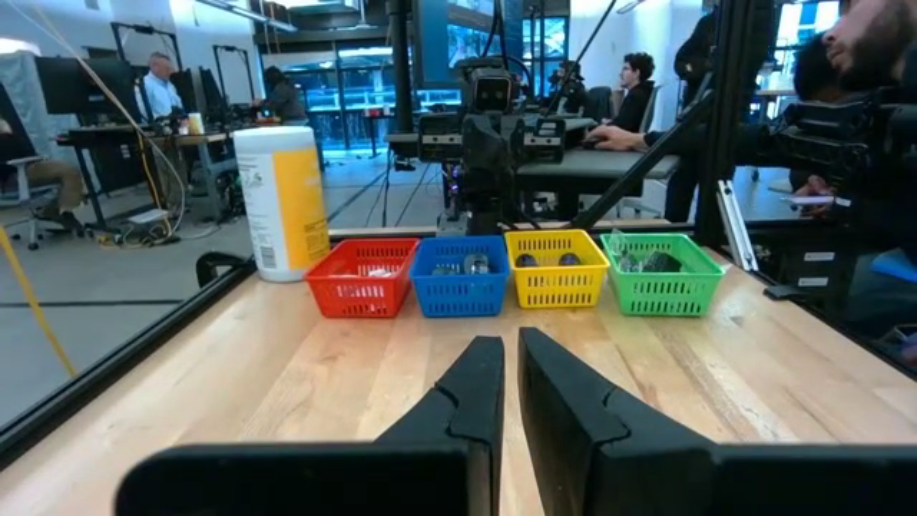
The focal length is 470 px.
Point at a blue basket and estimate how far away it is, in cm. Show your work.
Position in the image: (463, 294)
Edges: (411, 278), (507, 275)
Span in pixels = √((507 - 411)² + (278 - 275)²) = 96 px
Actual span ≈ 10.5 cm
Depth = focal length × actual span / span in pixels = 470 × 10.5 / 96 = 51.4 cm
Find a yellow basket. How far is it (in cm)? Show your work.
Position in the image: (552, 285)
Edges: (511, 270), (607, 267)
Span in pixels = √((607 - 511)² + (270 - 267)²) = 96 px
Actual span ≈ 10.8 cm
Depth = focal length × actual span / span in pixels = 470 × 10.8 / 96 = 52.9 cm
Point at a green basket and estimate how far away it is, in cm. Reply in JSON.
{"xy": [654, 293], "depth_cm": 50.5}
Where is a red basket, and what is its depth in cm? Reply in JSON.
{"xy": [354, 294], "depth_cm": 53.8}
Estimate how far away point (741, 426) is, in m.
0.347
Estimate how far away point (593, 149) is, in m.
1.428
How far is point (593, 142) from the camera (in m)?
1.486
